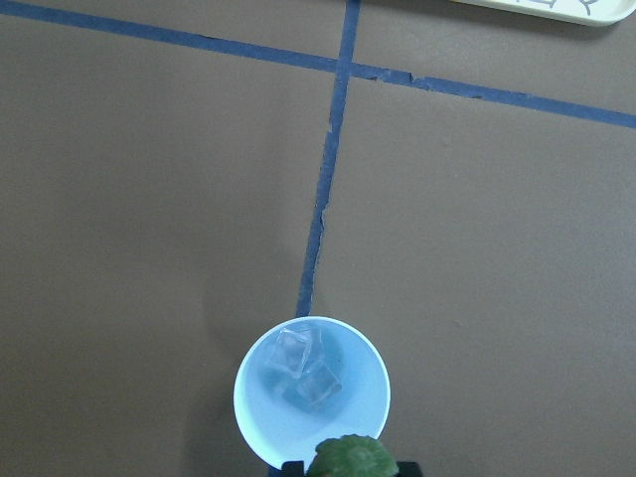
The point at (394, 416) is how far from the camera?

31.3 centimetres.

The point at (411, 162) from the point at (473, 347), distance?

13.5 centimetres.

camera to the point at (6, 211) distance pls

30.3 centimetres.

Distance of the point at (343, 20) relative to the point at (394, 416)?

27.7 centimetres.

The point at (6, 211) to the point at (342, 77), how far?

24.2 centimetres.

Estimate how far from the lens the point at (342, 77) is.

32.4 centimetres.

distance from camera to the point at (411, 162)?

32.4 centimetres.

